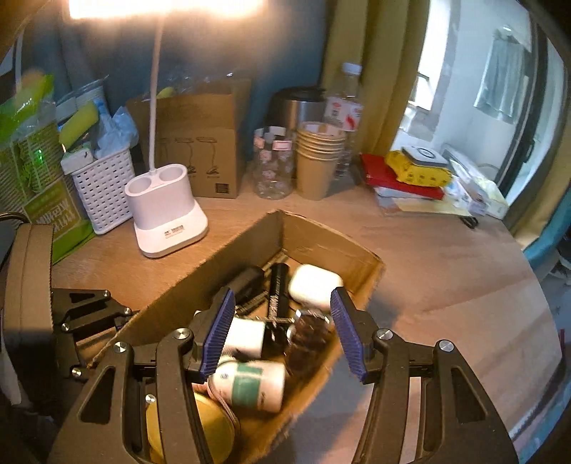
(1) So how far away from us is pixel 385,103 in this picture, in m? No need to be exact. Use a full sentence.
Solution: Along the camera's viewing axis, pixel 385,103 is 0.34 m out.
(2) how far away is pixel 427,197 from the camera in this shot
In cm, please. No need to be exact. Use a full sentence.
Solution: Measured from the camera, pixel 427,197 is 37 cm away.
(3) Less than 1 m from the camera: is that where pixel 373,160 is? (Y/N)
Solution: Y
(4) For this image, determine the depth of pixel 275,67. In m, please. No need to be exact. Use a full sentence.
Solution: The distance from the camera to pixel 275,67 is 0.29 m.
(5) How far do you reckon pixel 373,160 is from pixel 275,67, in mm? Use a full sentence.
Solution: The vector from pixel 373,160 to pixel 275,67 has a length of 260 mm.
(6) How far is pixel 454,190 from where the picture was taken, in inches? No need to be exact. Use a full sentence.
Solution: The camera is separated from pixel 454,190 by 15 in.
